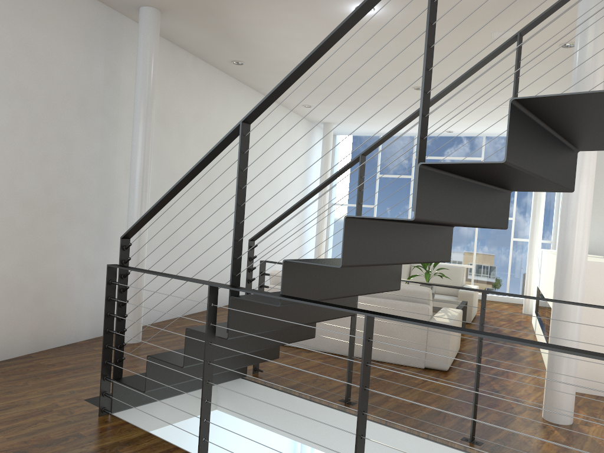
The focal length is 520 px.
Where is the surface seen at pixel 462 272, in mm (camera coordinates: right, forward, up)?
(1890, 6171, -378)

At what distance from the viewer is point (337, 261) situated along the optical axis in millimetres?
1909

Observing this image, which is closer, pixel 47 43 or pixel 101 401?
pixel 101 401

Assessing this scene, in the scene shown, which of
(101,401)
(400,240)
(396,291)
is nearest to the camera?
(400,240)

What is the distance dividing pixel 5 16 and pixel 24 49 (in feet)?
0.65

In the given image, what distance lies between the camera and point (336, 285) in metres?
2.12

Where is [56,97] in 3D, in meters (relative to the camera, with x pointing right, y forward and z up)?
(-1.59, 3.39, 0.92)

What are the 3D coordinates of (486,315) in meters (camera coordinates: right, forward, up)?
(2.21, 6.25, -0.90)

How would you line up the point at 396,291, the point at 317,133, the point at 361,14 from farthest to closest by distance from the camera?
the point at 317,133 → the point at 396,291 → the point at 361,14

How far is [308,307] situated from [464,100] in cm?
416

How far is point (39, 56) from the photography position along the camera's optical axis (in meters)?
3.24

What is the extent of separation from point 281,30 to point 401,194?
4.63m

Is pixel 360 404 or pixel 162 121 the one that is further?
pixel 162 121

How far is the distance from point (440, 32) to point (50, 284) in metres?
3.24

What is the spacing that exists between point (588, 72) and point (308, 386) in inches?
88.5

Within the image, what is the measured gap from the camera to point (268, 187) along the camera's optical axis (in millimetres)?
6411

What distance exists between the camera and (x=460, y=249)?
7870 mm

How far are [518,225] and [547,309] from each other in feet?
11.9

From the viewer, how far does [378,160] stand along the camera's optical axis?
8.29 meters

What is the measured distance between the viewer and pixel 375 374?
11.2 ft

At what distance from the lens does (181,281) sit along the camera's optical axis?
4.85 metres

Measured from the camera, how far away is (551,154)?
1767mm
